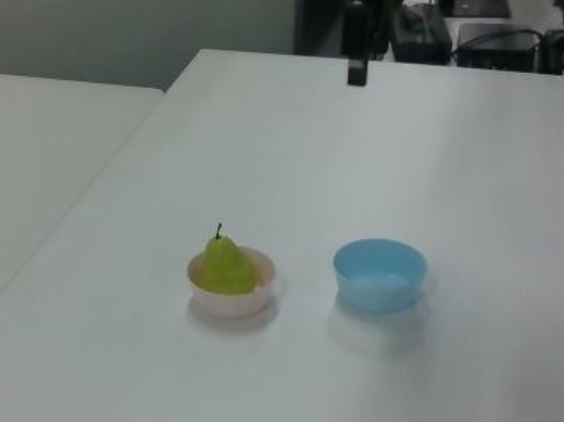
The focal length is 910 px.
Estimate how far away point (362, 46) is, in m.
0.977
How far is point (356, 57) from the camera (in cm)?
98.7
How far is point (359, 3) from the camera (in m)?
0.962
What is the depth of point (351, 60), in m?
1.009
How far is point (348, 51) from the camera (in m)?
0.989
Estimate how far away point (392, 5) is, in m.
1.028
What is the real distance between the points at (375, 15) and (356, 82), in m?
0.074
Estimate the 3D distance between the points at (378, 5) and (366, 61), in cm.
6.1
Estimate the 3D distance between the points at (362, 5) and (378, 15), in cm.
4.4
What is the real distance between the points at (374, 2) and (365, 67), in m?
0.071
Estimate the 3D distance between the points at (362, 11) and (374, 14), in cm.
4.0
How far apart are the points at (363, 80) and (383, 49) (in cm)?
9.3
